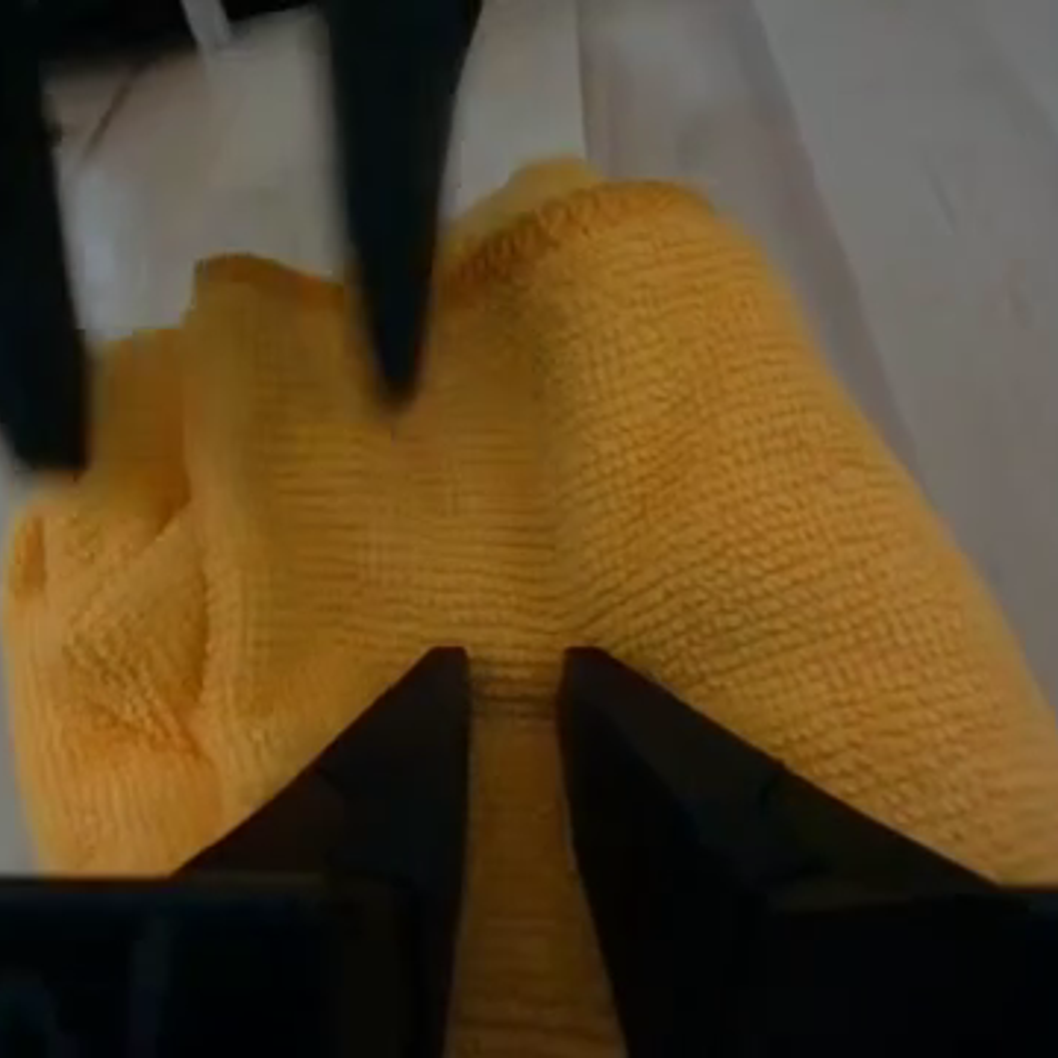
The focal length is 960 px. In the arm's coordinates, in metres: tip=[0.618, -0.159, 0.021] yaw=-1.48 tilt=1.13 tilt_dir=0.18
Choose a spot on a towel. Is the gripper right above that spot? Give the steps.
Towel: at (630, 495)
Spot straight below the gripper: (532, 702)
Gap right in the image: about 0.014 m
Gap up in the image: about 0.017 m
Image right, in the arm's axes = (cos(yaw), sin(yaw)) = (cos(-1.48), sin(-1.48)) = (0.091, -0.996)
Image up, in the arm's axes = (-sin(yaw), cos(yaw)) = (0.996, 0.091)
Move = gap right * image right + gap up * image up = 0.014 * (0.091, -0.996) + 0.017 * (0.996, 0.091) = (0.018, -0.012) m
Goal = tip + move = (0.618, -0.159) + (0.018, -0.012) = (0.636, -0.171) m
Distance to move = sqrt(0.018^2 + (-0.012)^2) = 0.022 m
Lined up (within 0.02 m)? 0.022 >= 0.02, so no
